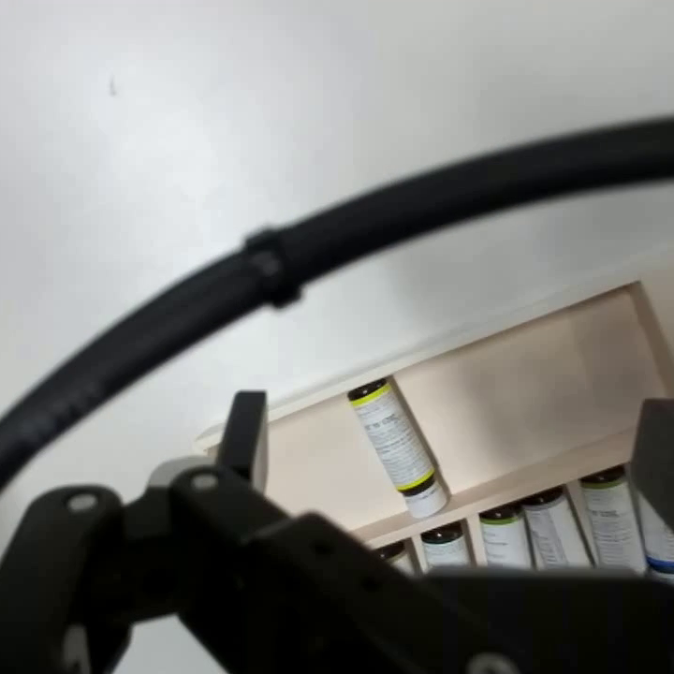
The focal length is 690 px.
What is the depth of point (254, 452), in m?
0.128
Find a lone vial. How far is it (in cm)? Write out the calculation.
Pixel: (395, 443)
Opposite edges: (367, 384), (435, 514)
Apparent size = √((435 − 367)² + (514 − 384)²) = 147 px
True size ≈ 8.1 cm
Distance = focal length × true size / apparent size = 690 × 8.1 / 147 = 38.0 cm
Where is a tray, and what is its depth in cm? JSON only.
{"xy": [556, 364], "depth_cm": 37.7}
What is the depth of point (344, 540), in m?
0.093
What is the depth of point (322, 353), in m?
0.393
